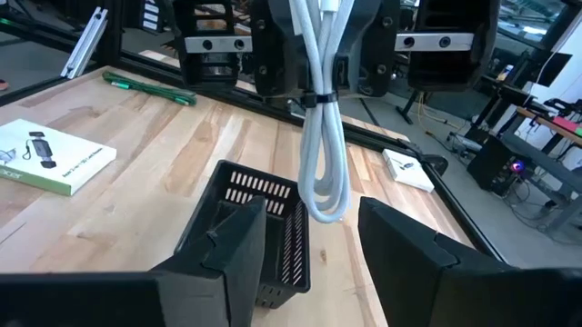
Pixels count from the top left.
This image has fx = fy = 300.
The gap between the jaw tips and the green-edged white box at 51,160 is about 33.7 cm.
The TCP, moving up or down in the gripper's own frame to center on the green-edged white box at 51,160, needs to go 5.5 cm down.
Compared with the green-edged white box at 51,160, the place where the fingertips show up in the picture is lower.
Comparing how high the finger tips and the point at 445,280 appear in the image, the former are higher.
